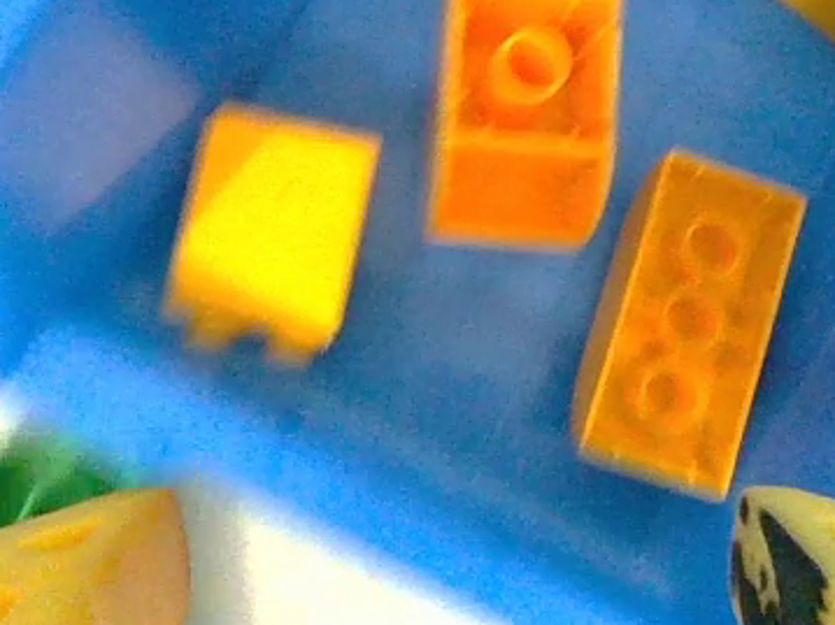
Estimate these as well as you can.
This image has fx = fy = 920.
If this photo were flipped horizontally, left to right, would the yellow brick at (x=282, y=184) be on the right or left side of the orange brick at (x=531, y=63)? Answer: right
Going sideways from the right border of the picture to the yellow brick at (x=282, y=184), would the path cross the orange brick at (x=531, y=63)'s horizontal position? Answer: yes
